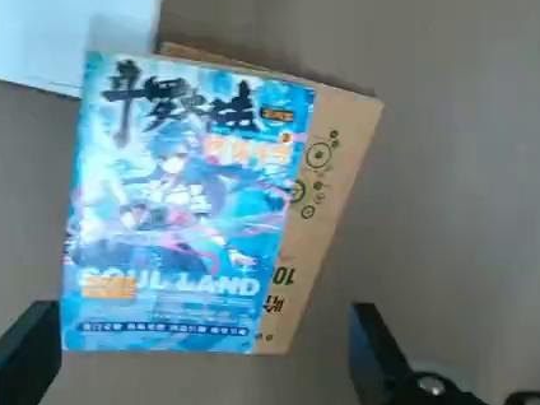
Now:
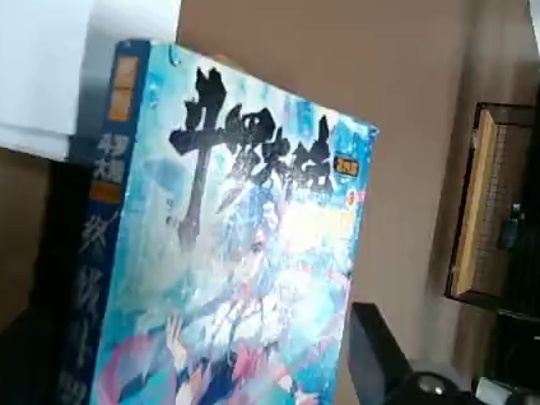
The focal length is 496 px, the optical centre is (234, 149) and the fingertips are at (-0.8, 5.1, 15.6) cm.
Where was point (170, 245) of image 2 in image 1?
[108, 144]
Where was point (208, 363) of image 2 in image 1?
[145, 208]
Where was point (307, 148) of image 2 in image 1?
[225, 101]
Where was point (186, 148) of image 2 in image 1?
[114, 99]
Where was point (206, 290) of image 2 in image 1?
[139, 170]
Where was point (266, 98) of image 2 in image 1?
[180, 72]
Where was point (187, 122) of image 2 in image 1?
[113, 86]
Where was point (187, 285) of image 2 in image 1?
[124, 165]
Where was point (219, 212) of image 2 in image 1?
[144, 132]
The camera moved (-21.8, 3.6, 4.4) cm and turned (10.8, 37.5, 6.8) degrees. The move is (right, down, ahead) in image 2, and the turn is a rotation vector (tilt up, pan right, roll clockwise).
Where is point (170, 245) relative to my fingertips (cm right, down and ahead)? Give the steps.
Match in image 1: (108, 144)
Lens distortion: small
Corrected for the turn = (108, 144) rotated by (-10.8, -37.5, -6.8) degrees = (-399, 320)
Shift in x = -399 - 170 = -569 px
Pixels from centre = -399 - 234 = -633 px
Depth = (focal length * move right - pixels from centre * move ahead) / shift = (496 * (-21.8) - (-633) * 4.4) / (-569) = (-10812.8 - (-2785.2)) / (-569) = -8027.6 / (-569) = 14.1 cm
Right of the camera = (x - centre x) * depth / focal length = (170 - 234) * 14.1 / 496 = -1.8 cm
Down from the camera = (y - centre y) * depth / focal length = (245 - 149) * 14.1 / 496 = 2.7 cm
From the fingertips = (right, down, depth) - fingertips = (-1.8, 2.7, 14.1) - (-0.8, 5.1, 15.6) = (-1.0, -2.4, -1.5) cm
Between the fingers? no
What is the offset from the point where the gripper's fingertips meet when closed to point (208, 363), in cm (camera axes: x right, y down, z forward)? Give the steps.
Match in image 1: (145, 208)
Lens distortion: small
Corrected for the turn = (145, 208) rotated by (-10.8, -37.5, -6.8) degrees = (-310, 405)
Shift in x = -310 - 208 = -518 px
Pixels from centre = -310 - 234 = -544 px
Depth = (focal length * move right - pixels from centre * move ahead) / shift = (496 * (-21.8) - (-544) * 4.4) / (-518) = (-10812.8 - (-2393.6)) / (-518) = -8419.2 / (-518) = 16.3 cm
Right of the camera = (x - centre x) * depth / focal length = (208 - 234) * 16.3 / 496 = -0.9 cm
Down from the camera = (y - centre y) * depth / focal length = (363 - 149) * 16.3 / 496 = 7.0 cm
From the fingertips = (right, down, depth) - fingertips = (-0.9, 7.0, 16.3) - (-0.8, 5.1, 15.6) = (-0.1, 1.9, 0.7) cm
Between the fingers? no
